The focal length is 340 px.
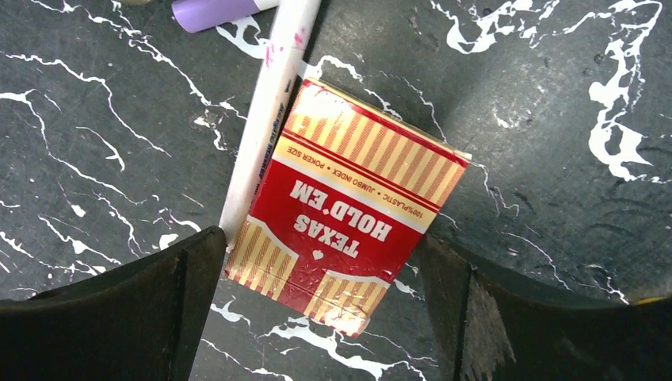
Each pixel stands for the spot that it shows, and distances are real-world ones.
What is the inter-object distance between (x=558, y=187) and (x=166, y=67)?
17.0 cm

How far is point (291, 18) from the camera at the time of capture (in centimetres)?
12.0

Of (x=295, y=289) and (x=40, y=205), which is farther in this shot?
(x=40, y=205)

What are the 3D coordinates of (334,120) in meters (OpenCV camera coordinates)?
(-0.001, -0.025, 0.117)

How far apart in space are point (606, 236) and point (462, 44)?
101 mm

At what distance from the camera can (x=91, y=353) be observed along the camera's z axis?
0.225 feet

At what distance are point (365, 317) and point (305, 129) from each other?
3.27 inches

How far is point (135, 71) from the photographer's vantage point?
0.145 metres

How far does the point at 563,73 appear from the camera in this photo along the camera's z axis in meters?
0.127

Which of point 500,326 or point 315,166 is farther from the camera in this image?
point 315,166

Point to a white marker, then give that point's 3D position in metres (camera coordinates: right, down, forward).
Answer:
(265, 119), at (-0.027, -0.028, 0.131)

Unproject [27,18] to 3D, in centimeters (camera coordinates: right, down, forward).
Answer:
(-13.0, -7.4, 14.4)

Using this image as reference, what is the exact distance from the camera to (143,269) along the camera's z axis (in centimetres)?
9.4

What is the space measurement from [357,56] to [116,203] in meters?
0.134

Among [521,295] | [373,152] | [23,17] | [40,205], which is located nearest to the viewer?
[521,295]

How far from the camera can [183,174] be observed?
6.21 inches

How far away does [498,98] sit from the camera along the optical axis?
13.2 centimetres

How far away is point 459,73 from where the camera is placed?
0.131 meters
